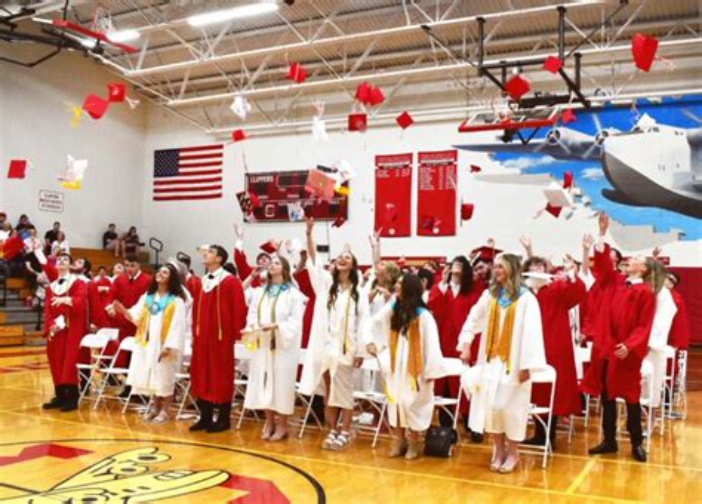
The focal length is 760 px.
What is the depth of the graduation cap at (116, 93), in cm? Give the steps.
Opposite edges: (116, 81), (116, 102)
Actual size ~ 29.1 cm
Size in pixels = 102 - 81 = 21 px
Depth = focal length * actual size / size in pixels = 760 * 29.1 / 21 = 1053.1 cm
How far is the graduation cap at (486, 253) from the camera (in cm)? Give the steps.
Opposite edges: (470, 252), (502, 251)
Actual size ~ 33.7 cm
Size in pixels = sqrt((502 - 470)**2 + (252 - 251)**2) = 32 px
Depth = focal length * actual size / size in pixels = 760 * 33.7 / 32 = 800.4 cm
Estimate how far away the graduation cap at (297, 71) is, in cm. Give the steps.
Opposite edges: (285, 75), (307, 75)
Actual size ~ 28.5 cm
Size in pixels = 307 - 285 = 22 px
Depth = focal length * actual size / size in pixels = 760 * 28.5 / 22 = 984.5 cm
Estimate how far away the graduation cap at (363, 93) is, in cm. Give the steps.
Opposite edges: (366, 82), (362, 103)
Actual size ~ 34.0 cm
Size in pixels = sqrt((366 - 362)**2 + (103 - 82)**2) = 21 px
Depth = focal length * actual size / size in pixels = 760 * 34.0 / 21 = 1230.5 cm
